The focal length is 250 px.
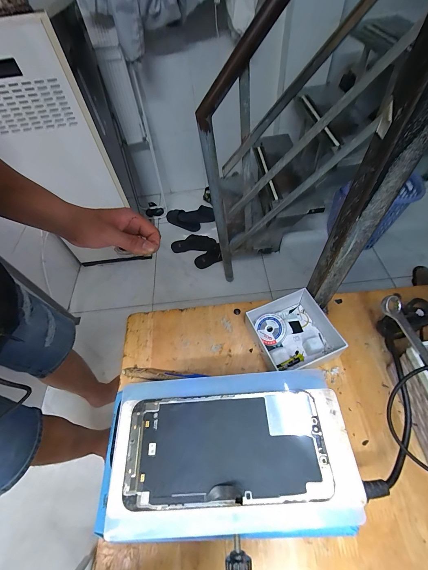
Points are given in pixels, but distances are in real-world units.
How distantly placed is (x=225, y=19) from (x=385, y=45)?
1.875 ft

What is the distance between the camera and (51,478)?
0.929 m

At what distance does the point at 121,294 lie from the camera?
4.685 ft

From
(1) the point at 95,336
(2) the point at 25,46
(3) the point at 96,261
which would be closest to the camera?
(2) the point at 25,46

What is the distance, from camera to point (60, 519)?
85.2cm

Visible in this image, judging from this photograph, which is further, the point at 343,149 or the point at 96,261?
the point at 96,261

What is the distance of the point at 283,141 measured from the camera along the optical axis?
1.233 meters

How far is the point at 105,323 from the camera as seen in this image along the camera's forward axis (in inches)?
46.99

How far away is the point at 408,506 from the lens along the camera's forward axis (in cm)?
27.2

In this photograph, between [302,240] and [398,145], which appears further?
[302,240]

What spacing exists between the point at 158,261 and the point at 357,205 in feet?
4.218

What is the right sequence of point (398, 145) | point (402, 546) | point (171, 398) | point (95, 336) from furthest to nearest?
point (95, 336)
point (402, 546)
point (171, 398)
point (398, 145)

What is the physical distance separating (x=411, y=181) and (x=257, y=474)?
1241 millimetres

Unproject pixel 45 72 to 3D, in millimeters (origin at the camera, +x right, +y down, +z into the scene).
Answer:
(-469, -593, 701)

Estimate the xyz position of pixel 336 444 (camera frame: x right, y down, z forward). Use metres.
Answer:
(0.096, 0.126, 0.198)

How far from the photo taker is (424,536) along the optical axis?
25.9 centimetres

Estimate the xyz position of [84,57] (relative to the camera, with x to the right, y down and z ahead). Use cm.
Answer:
(-50.9, -89.7, 98.7)

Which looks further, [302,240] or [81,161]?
[302,240]

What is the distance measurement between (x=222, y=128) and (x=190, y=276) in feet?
3.259

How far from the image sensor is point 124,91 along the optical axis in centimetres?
114.1

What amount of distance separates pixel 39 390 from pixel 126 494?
3.436ft

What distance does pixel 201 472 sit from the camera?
0.196 m

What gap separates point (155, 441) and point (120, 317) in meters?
1.080
